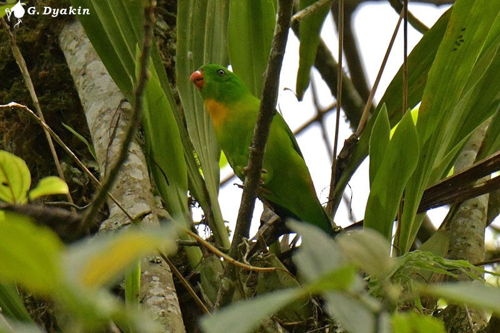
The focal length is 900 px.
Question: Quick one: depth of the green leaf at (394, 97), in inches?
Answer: roughly 21.9 in

